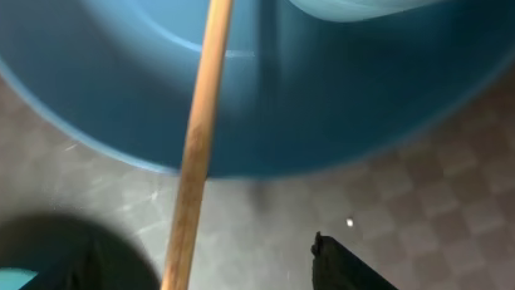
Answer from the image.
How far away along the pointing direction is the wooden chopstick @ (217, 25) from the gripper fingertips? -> 5.5 cm
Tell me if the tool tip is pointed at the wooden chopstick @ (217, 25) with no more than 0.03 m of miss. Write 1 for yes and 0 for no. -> 0
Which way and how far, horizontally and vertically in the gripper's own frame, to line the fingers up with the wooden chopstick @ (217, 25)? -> right: 0.6 cm, up: 4.6 cm
